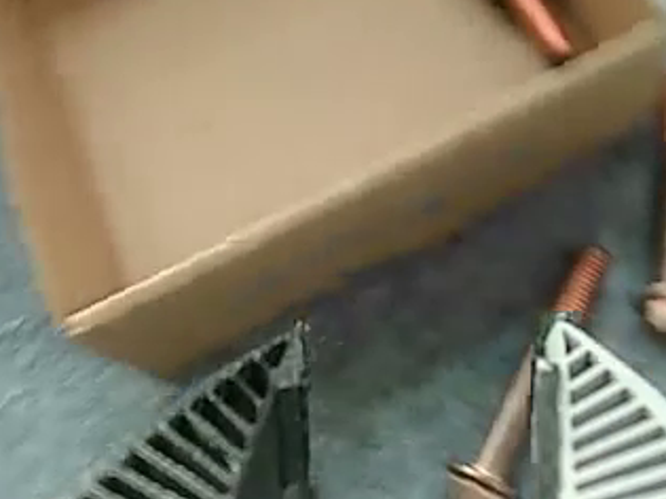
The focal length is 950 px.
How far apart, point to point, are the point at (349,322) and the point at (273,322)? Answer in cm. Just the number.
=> 2.1
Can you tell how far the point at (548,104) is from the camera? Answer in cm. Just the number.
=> 21.4
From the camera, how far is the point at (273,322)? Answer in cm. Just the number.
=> 26.3
